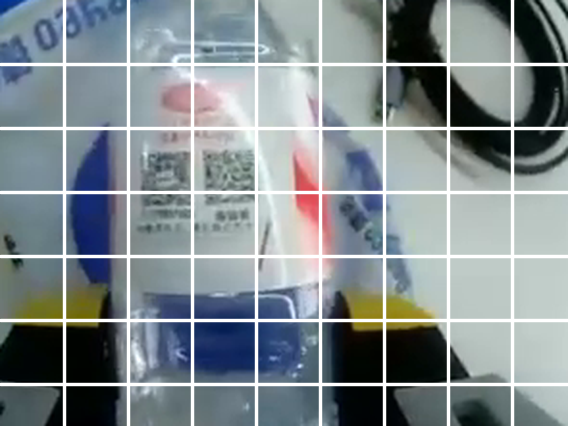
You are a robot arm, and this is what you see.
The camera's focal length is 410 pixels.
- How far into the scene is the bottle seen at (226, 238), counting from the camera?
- around 9.0 centimeters
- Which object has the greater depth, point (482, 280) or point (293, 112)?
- point (482, 280)
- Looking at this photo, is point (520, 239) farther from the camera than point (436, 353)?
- yep
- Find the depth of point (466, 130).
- around 15.4 centimeters
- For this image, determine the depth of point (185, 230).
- around 8.9 centimeters
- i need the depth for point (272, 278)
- around 9.2 centimeters
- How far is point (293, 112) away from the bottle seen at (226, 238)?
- around 3.3 centimeters
